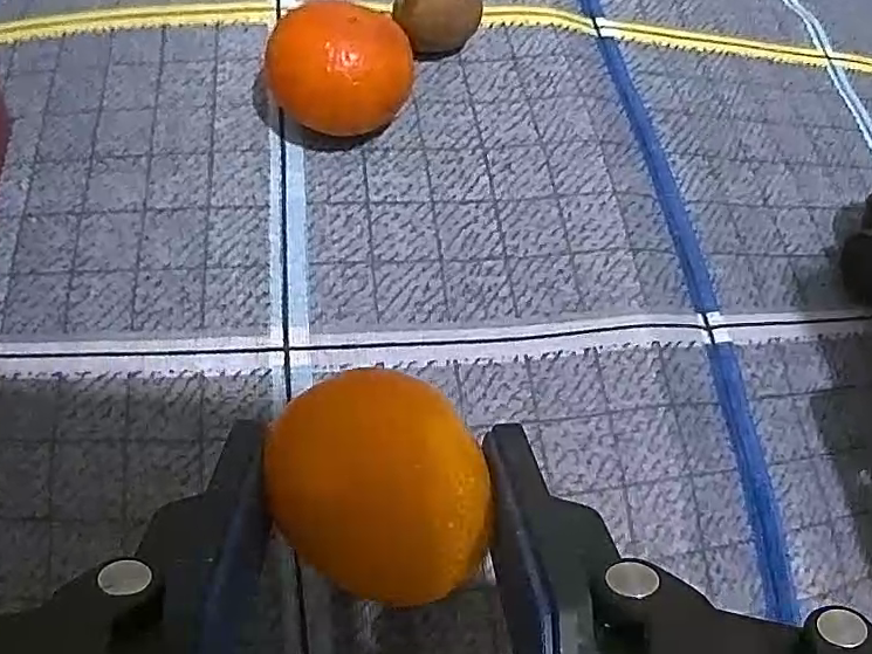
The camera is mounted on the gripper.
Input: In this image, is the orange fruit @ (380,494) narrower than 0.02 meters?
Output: No.
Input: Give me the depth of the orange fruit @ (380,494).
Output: ~9.5 centimeters.
